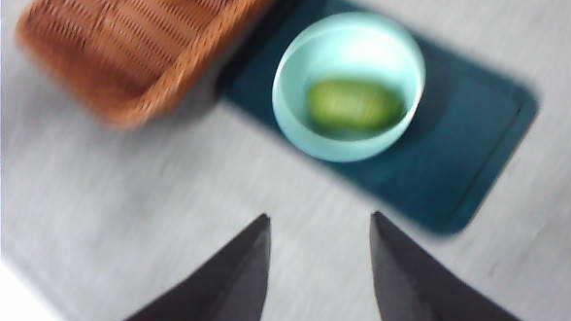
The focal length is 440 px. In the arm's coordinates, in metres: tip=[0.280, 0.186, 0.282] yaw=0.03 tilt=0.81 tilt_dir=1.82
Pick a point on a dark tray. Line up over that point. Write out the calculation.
Dark tray: at (467, 152)
Going straight down, the gripper lands at: (385, 286)
Error right in the image ≈ 0.075 m
Error up in the image ≈ 0.106 m
Image right, in the arm's axes = (cos(yaw), sin(yaw)) = (cos(0.03), sin(0.03)) = (1.000, 0.030)
Image up, in the arm's axes = (-sin(yaw), cos(yaw)) = (-0.030, 1.000)
Move = error right × image right + error up × image up = 0.075 × (1.000, 0.030) + 0.106 × (-0.030, 1.000) = (0.072, 0.108) m
Target = tip + move = (0.280, 0.186) + (0.072, 0.108) = (0.352, 0.294) m
Length of the move = √(0.072² + 0.108²) = 0.130 m
Lined up before the move (within 0.02 m)? 0.130 ≥ 0.02, so no
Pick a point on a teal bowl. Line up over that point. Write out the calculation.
Teal bowl: at (290, 100)
Going straight down, the gripper lands at: (385, 286)
Error right in the image ≈ -0.069 m
Error up in the image ≈ 0.144 m
Image right, in the arm's axes = (cos(yaw), sin(yaw)) = (cos(0.03), sin(0.03)) = (1.000, 0.030)
Image up, in the arm's axes = (-sin(yaw), cos(yaw)) = (-0.030, 1.000)
Move = error right × image right + error up × image up = -0.069 × (1.000, 0.030) + 0.144 × (-0.030, 1.000) = (-0.073, 0.142) m
Target = tip + move = (0.280, 0.186) + (-0.073, 0.142) = (0.207, 0.328) m
Length of the move = √((-0.073)² + 0.142²) = 0.160 m
Lined up before the move (within 0.02 m)? 0.160 ≥ 0.02, so no
